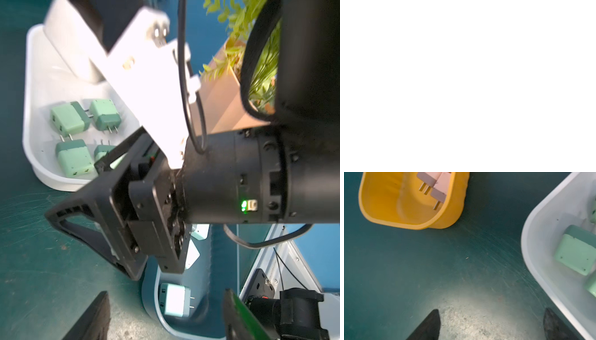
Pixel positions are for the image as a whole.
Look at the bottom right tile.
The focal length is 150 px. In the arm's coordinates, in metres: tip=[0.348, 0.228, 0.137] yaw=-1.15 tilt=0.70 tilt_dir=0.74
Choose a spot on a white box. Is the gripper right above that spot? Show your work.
White box: pixel (528, 249)
Spot straight below the gripper: (514, 292)
Offset right in the picture ≈ 0.023 m
Offset up in the picture ≈ 0.051 m
Picture right, in the arm's axes = (cos(yaw), sin(yaw)) = (cos(-1.15), sin(-1.15)) = (0.408, -0.913)
Picture up, in the arm's axes = (-sin(yaw), cos(yaw)) = (0.913, 0.408)
Move = offset right * picture right + offset up * picture up = 0.023 * (0.408, -0.913) + 0.051 * (0.913, 0.408) = (0.056, 0.000) m
New position = tip + move = (0.348, 0.228) + (0.056, 0.000) = (0.404, 0.228) m
Length of the move = sqrt(0.056^2 + 0.000^2) = 0.056 m
Lined up (within 0.02 m)? 0.056 >= 0.02, so no
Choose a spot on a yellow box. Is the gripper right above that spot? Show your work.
Yellow box: pixel (369, 203)
Spot straight below the gripper: (514, 292)
Offset right in the picture ≈ -0.223 m
Offset up in the picture ≈ 0.127 m
Picture right, in the arm's axes = (cos(yaw), sin(yaw)) = (cos(-1.15), sin(-1.15)) = (0.408, -0.913)
Picture up, in the arm's axes = (-sin(yaw), cos(yaw)) = (0.913, 0.408)
Move = offset right * picture right + offset up * picture up = -0.223 * (0.408, -0.913) + 0.127 * (0.913, 0.408) = (0.025, 0.255) m
New position = tip + move = (0.348, 0.228) + (0.025, 0.255) = (0.373, 0.483) m
Length of the move = sqrt(0.025^2 + 0.255^2) = 0.256 m
Lined up (within 0.02 m)? 0.256 >= 0.02, so no
